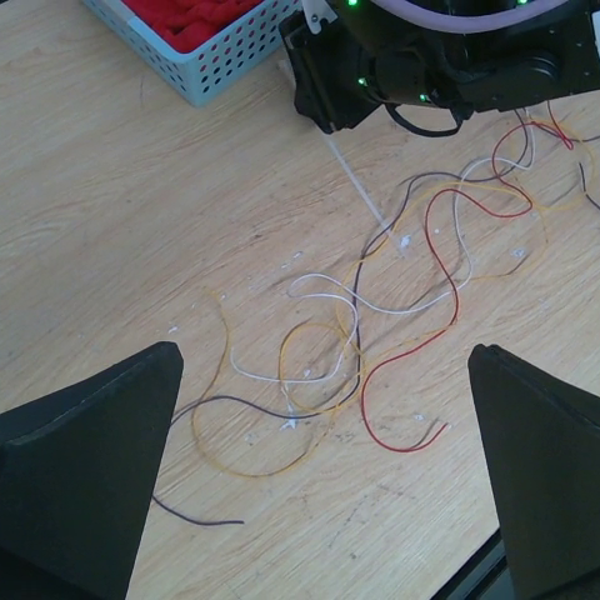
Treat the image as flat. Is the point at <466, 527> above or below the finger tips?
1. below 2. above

1

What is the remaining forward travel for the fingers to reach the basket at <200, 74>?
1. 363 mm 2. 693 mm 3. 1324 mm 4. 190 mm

1

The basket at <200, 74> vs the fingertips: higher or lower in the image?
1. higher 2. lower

1

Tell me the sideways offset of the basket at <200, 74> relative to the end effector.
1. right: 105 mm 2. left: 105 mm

2

